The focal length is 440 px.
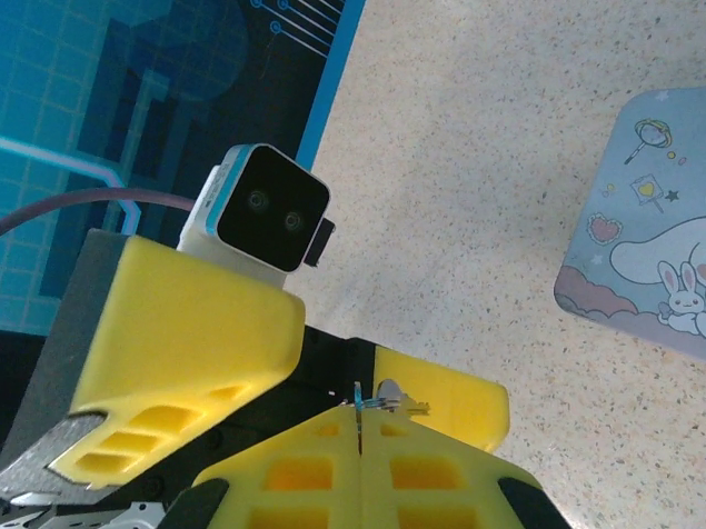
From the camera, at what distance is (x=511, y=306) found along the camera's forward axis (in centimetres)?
35.5

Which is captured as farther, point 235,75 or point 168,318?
point 235,75

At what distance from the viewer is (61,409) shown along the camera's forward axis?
0.243 feet

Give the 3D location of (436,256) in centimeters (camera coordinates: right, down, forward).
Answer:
(8.3, -0.8, 43.2)

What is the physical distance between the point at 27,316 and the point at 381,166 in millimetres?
516

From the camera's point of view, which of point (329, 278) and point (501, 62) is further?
point (329, 278)

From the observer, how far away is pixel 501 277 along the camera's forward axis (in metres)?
0.369

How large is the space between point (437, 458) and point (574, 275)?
0.209 metres

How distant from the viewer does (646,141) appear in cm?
22.9

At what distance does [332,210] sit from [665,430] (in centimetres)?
43.9

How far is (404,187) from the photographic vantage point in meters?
0.492

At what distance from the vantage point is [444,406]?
0.150 meters

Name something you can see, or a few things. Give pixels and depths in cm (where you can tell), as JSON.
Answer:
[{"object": "key", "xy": [359, 400]}, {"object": "tin", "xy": [654, 265], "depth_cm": 21.5}, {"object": "ring", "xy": [387, 396]}]

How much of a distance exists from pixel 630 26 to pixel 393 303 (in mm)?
311

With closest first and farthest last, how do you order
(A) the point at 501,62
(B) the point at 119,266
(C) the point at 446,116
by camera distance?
(B) the point at 119,266, (A) the point at 501,62, (C) the point at 446,116

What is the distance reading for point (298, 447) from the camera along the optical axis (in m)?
0.074

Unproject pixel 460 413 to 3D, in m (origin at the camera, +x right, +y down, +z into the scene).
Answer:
(0.036, 0.050, 0.145)

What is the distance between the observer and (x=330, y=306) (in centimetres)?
55.3
